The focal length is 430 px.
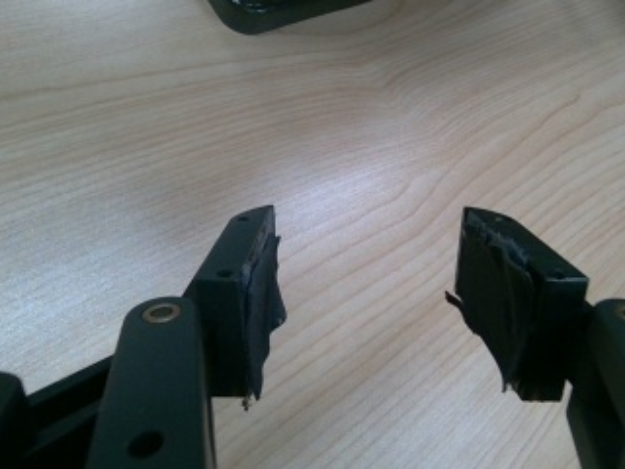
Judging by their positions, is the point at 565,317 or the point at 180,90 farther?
the point at 180,90

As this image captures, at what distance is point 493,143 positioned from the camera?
22.1 centimetres

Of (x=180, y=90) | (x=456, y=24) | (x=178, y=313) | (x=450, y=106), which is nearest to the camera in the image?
(x=178, y=313)

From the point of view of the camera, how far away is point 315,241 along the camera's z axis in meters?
0.168

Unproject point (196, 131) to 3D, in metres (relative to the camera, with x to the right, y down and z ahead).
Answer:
(-0.045, -0.040, 0.166)

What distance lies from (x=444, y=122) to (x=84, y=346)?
0.603 feet

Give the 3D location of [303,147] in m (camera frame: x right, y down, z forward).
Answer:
(-0.004, -0.037, 0.180)

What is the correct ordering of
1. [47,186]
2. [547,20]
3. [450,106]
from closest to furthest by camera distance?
[47,186] → [450,106] → [547,20]

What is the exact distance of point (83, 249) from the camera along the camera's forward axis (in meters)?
0.139

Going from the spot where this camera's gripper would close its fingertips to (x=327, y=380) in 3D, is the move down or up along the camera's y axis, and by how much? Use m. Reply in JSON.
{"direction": "down", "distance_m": 0.051}

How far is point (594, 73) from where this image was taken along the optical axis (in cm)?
27.6

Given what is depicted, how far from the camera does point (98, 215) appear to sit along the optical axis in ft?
0.473

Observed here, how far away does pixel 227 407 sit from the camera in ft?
0.457

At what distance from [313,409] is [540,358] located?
0.092 meters

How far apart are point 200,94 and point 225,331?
0.404ft

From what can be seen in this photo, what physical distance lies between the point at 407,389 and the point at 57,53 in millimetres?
181

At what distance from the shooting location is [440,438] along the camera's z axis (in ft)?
0.527

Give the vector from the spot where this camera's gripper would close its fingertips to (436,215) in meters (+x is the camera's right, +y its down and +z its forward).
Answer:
(0.043, -0.011, 0.082)

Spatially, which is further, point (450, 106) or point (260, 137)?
point (450, 106)

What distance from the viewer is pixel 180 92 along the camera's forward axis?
0.553 ft

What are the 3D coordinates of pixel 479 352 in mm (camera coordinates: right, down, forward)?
(71, 51, 178)

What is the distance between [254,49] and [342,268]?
0.340ft

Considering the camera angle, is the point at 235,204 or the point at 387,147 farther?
the point at 387,147

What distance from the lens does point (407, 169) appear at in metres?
0.196

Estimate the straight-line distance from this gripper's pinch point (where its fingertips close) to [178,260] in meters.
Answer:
0.071

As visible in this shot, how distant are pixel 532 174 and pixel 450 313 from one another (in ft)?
0.327

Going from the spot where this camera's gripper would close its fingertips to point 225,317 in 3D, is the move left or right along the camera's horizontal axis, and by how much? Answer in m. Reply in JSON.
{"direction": "left", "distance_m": 0.029}
